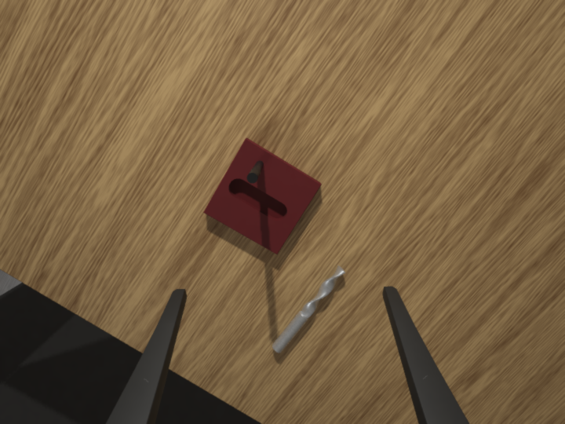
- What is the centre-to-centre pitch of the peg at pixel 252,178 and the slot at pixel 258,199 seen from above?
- 26 millimetres
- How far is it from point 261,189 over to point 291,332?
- 119 millimetres
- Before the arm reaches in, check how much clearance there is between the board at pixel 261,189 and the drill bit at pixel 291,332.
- 44 millimetres
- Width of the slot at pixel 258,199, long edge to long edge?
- 14 millimetres
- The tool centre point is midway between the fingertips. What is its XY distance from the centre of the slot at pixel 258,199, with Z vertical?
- 24 millimetres
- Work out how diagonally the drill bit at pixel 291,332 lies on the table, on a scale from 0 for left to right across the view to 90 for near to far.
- 54 degrees
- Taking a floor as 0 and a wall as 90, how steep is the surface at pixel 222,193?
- 0 degrees
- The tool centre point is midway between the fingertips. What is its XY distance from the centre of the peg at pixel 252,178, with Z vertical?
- 45 millimetres
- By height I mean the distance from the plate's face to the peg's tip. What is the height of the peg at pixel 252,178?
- 70 millimetres
